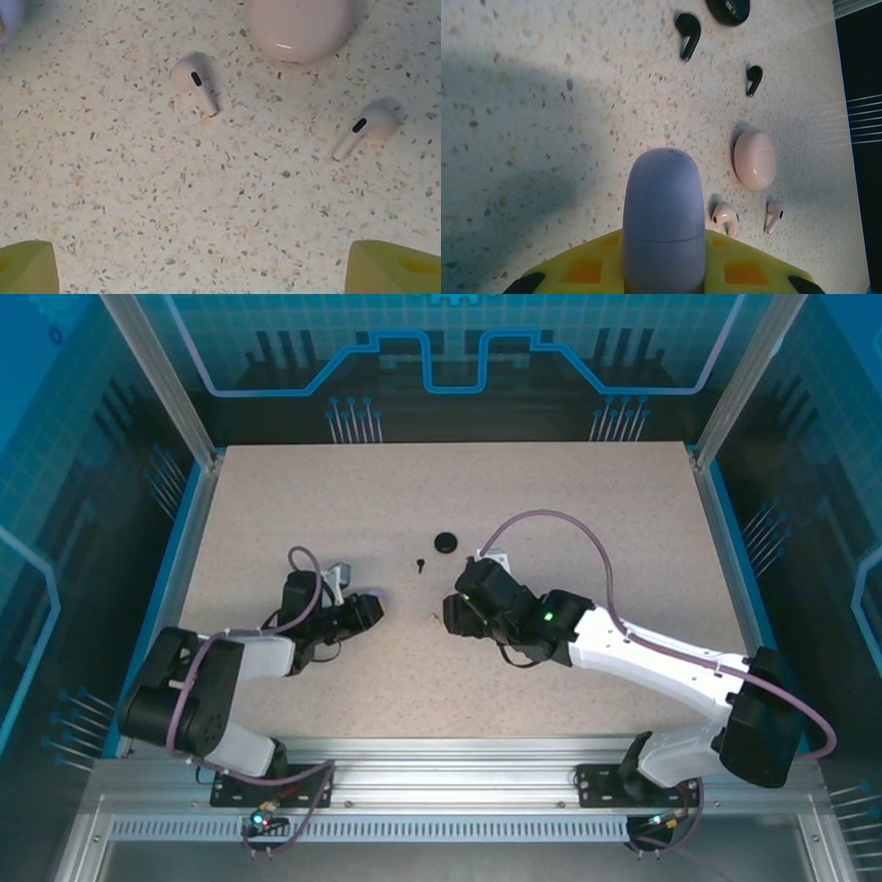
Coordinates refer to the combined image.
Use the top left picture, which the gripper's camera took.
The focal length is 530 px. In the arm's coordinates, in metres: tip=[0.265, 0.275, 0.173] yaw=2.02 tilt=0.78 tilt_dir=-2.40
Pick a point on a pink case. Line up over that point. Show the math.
Pink case: pixel (302, 13)
Where the gripper would land: (296, 239)
Error right in the picture ≈ 0.011 m
Error up in the picture ≈ 0.101 m
Picture right, in the arm's axes = (cos(yaw), sin(yaw)) = (cos(2.02), sin(2.02)) = (-0.434, 0.901)
Picture up, in the arm's axes = (-sin(yaw), cos(yaw)) = (-0.901, -0.434)
Move = error right · picture right + error up · picture up = 0.011 · (-0.434, 0.901) + 0.101 · (-0.901, -0.434) = (-0.096, -0.034) m
New position = tip + move = (0.265, 0.275) + (-0.096, -0.034) = (0.169, 0.241) m
Length of the move = √((-0.096)² + (-0.034)²) = 0.102 m
Lined up to begin with (within 0.02 m)? 0.102 ≥ 0.02, so no
